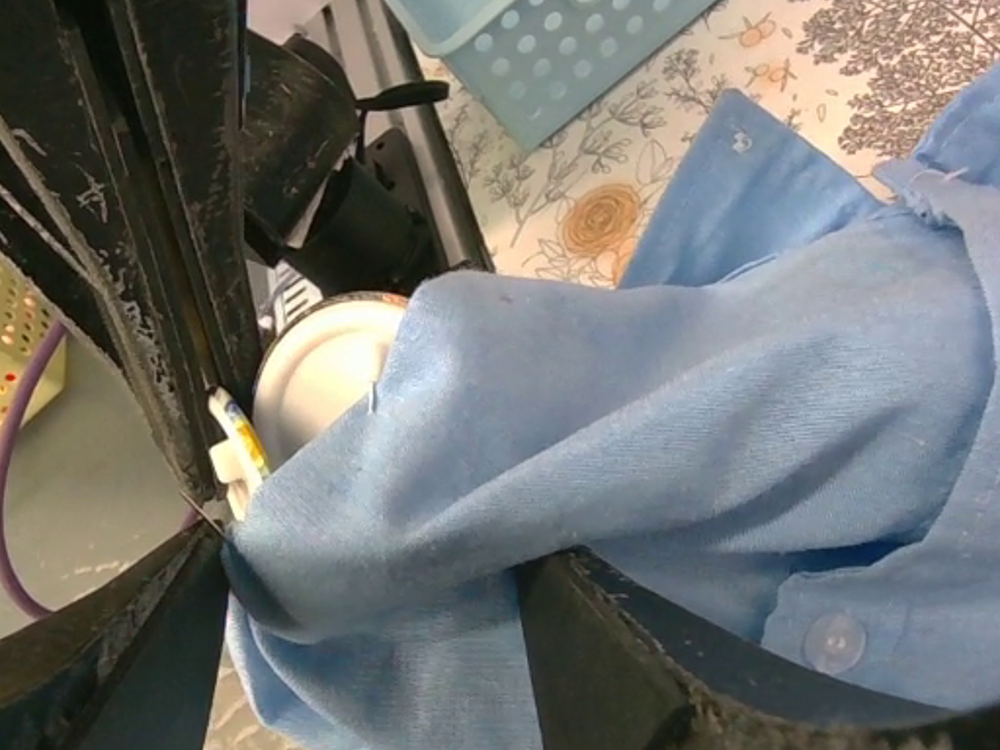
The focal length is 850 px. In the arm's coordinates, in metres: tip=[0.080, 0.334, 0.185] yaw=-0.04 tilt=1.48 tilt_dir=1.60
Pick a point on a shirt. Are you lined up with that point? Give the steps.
Shirt: at (846, 428)
Spot straight below the gripper: (723, 727)
Offset right in the picture ≈ 0.075 m
Offset up in the picture ≈ -0.003 m
Picture right, in the arm's axes = (cos(yaw), sin(yaw)) = (cos(-0.04), sin(-0.04)) = (0.999, -0.040)
Picture up, in the arm's axes = (-sin(yaw), cos(yaw)) = (0.040, 0.999)
Move = offset right × picture right + offset up × picture up = 0.075 × (0.999, -0.040) + (-0.003) × (0.040, 0.999) = (0.075, -0.006) m
Goal = tip + move = (0.080, 0.334) + (0.075, -0.006) = (0.155, 0.328) m
Length of the move = √(0.075² + (-0.006)²) = 0.075 m
Lined up (within 0.02 m)? 0.075 ≥ 0.02, so no
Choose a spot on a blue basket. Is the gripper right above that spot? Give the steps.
Blue basket: at (541, 38)
Spot straight below the gripper: (723, 727)
Offset right in the picture ≈ 0.004 m
Offset up in the picture ≈ 0.292 m
Picture right, in the arm's axes = (cos(yaw), sin(yaw)) = (cos(-0.04), sin(-0.04)) = (0.999, -0.040)
Picture up, in the arm's axes = (-sin(yaw), cos(yaw)) = (0.040, 0.999)
Move = offset right × picture right + offset up × picture up = 0.004 × (0.999, -0.040) + 0.292 × (0.040, 0.999) = (0.016, 0.292) m
Goal = tip + move = (0.080, 0.334) + (0.016, 0.292) = (0.096, 0.626) m
Length of the move = √(0.016² + 0.292²) = 0.292 m
Lined up (within 0.02 m)? 0.292 ≥ 0.02, so no
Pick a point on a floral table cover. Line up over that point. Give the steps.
Floral table cover: at (852, 34)
Spot straight below the gripper: (723, 727)
Offset right in the picture ≈ 0.113 m
Offset up in the picture ≈ 0.257 m
Picture right, in the arm's axes = (cos(yaw), sin(yaw)) = (cos(-0.04), sin(-0.04)) = (0.999, -0.040)
Picture up, in the arm's axes = (-sin(yaw), cos(yaw)) = (0.040, 0.999)
Move = offset right × picture right + offset up × picture up = 0.113 × (0.999, -0.040) + 0.257 × (0.040, 0.999) = (0.123, 0.252) m
Goal = tip + move = (0.080, 0.334) + (0.123, 0.252) = (0.203, 0.586) m
Length of the move = √(0.123² + 0.252²) = 0.280 m
Lined up before the move (within 0.02 m)? 0.280 ≥ 0.02, so no
